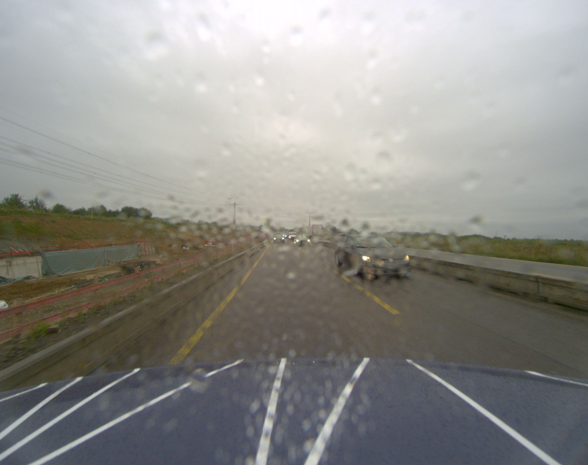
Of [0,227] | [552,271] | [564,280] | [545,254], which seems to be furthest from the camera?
[0,227]

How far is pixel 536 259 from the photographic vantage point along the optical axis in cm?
1383

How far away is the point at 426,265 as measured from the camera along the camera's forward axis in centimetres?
944

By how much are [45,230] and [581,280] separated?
2048 inches

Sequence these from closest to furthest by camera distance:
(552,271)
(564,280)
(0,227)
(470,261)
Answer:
(564,280)
(552,271)
(470,261)
(0,227)

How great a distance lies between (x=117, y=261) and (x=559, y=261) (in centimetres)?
4968

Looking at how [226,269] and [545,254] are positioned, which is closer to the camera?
[226,269]

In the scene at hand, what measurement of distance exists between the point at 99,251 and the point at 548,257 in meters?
50.5

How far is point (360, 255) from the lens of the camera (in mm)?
9271

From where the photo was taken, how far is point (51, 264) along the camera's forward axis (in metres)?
29.3

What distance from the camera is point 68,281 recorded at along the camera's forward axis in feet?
78.5

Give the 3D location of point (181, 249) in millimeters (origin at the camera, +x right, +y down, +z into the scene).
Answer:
(-27162, 4156, 57919)

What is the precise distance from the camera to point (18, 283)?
21.7 meters

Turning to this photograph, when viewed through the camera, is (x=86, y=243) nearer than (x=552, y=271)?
No

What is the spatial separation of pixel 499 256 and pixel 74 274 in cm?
4422

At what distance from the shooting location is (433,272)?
9.12m

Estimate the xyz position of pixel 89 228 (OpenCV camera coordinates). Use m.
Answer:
(-37.28, -0.73, 43.04)

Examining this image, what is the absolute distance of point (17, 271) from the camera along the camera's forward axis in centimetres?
2541

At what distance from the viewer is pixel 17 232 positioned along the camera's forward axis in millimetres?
30254

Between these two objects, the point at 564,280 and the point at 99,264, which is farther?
the point at 99,264

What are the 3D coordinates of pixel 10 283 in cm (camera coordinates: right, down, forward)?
(-2928, 519, 2396)

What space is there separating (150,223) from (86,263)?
35.1m

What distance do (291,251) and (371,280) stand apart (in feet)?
45.0
